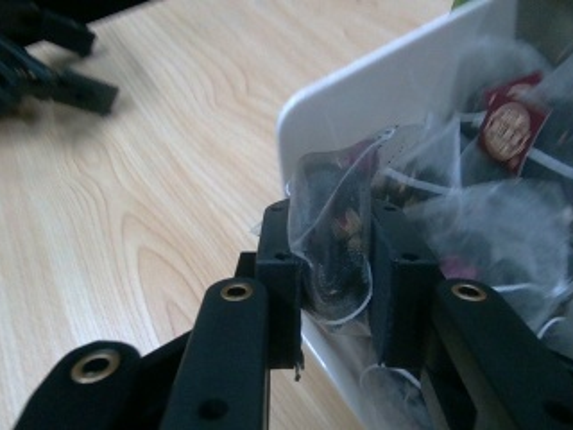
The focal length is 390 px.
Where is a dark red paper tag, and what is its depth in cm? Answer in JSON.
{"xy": [514, 119], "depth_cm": 11.0}
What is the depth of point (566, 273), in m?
0.103
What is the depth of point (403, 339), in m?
0.079
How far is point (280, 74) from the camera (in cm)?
30.4
